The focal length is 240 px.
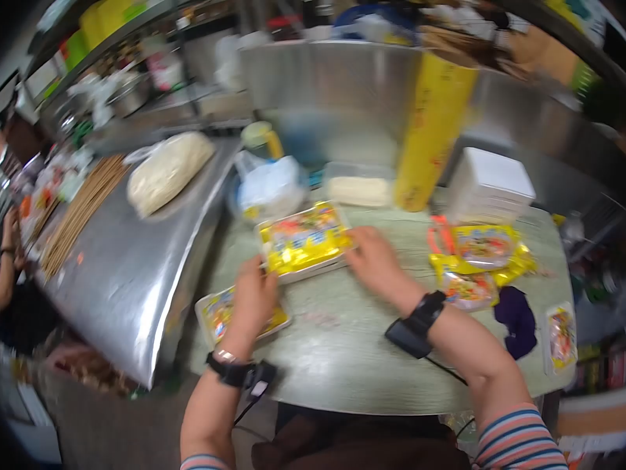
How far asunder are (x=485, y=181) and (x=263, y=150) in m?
0.48

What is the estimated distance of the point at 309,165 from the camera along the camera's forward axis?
58.8 cm

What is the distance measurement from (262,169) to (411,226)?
1.154ft

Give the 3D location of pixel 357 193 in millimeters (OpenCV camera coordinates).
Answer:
(105, -99, 560)

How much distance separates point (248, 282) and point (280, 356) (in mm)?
167

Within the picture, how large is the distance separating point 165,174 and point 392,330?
1.709 feet

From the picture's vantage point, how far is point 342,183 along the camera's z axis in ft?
1.86

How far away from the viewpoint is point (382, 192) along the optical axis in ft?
1.79

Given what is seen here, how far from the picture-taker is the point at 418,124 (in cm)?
35.5

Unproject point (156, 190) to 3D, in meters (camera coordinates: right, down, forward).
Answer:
(-0.336, -0.094, 0.431)

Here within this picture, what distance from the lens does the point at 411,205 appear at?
0.52 meters

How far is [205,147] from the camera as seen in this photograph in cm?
49.9

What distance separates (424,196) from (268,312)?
0.40 m

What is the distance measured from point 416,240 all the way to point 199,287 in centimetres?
49.3

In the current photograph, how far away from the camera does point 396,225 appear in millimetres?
532

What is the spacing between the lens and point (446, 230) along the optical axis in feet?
1.60

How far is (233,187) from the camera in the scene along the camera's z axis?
501 millimetres

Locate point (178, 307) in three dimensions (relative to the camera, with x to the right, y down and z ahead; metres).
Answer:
(-0.247, 0.132, 0.378)
